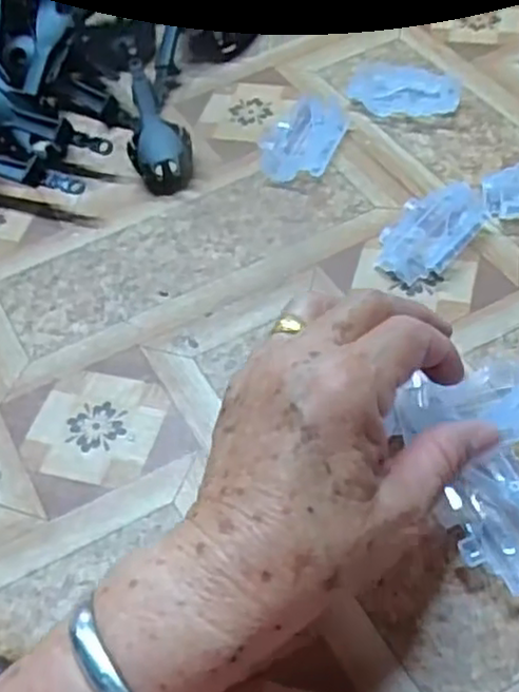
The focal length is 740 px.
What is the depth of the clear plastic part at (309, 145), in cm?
46.0
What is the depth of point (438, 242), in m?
0.40
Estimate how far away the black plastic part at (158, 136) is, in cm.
47.4
